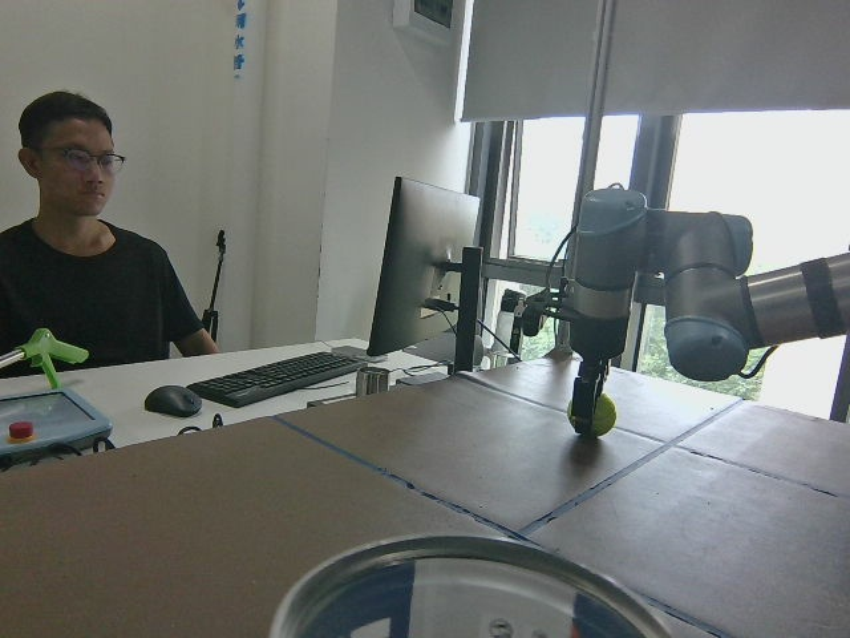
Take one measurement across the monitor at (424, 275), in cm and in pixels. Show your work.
Real size ≈ 31.3 cm
Edge pixels: (414, 343), (439, 187)
Apparent size = √((439 − 414)² + (343 − 187)²) = 158 px
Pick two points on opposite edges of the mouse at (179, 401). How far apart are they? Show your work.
Real size ≈ 9.1 cm
Edge pixels: (148, 396), (201, 405)
Apparent size = √((201 − 148)² + (405 − 396)²) = 54 px
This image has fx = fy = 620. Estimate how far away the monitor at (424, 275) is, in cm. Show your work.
Depth = focal length × real size ÷ apparent size = 620 × 31.3 ÷ 158 = 122.8 cm
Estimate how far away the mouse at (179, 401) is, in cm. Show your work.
Depth = focal length × real size ÷ apparent size = 620 × 9.1 ÷ 54 = 104.5 cm
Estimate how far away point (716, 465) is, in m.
0.811
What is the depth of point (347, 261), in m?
2.584
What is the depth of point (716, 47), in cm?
219.0
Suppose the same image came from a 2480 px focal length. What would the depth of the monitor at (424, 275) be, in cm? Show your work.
Depth = focal length × real size ÷ apparent size = 2480 × 31.3 ÷ 158 = 491.3 cm
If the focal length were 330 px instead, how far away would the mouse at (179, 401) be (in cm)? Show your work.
Depth = focal length × real size ÷ apparent size = 330 × 9.1 ÷ 54 = 55.6 cm
